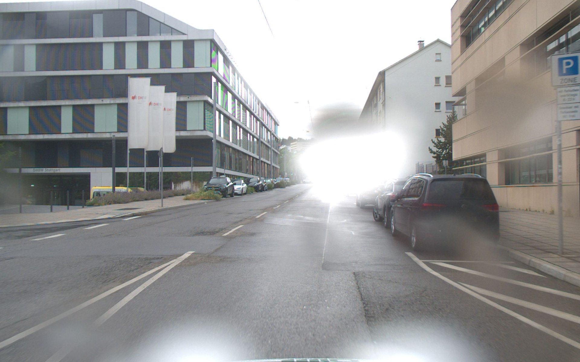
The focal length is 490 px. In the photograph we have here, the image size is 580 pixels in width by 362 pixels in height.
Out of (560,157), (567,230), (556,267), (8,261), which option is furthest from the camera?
(560,157)

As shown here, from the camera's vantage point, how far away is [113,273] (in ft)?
27.2

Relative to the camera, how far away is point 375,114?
215ft

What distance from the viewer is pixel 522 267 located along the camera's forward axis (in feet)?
28.6

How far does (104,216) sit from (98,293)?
584 inches

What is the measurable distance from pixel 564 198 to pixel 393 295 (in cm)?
1413

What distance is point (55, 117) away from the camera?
5486 centimetres

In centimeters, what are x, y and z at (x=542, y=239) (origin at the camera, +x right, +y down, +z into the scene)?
(569, 136, 1120)

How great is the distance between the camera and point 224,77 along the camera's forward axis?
6262 cm

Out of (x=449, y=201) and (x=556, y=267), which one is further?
(x=449, y=201)

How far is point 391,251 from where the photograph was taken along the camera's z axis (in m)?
10.5

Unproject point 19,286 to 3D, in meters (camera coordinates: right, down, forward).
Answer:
(-4.11, 1.54, 7.28)

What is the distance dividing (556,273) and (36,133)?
5896 cm

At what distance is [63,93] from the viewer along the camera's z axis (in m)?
57.1

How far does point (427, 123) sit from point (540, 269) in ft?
155

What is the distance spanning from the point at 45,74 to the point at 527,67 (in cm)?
5339

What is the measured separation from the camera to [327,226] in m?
16.2

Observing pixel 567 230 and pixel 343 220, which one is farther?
pixel 343 220

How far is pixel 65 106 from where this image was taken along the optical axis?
2167 inches

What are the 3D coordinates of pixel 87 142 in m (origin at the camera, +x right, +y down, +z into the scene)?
(-24.05, -3.97, 56.53)

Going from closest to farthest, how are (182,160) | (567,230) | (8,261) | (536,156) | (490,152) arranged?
(8,261)
(567,230)
(536,156)
(490,152)
(182,160)

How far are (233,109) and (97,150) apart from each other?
19402 millimetres

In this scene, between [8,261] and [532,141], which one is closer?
[8,261]
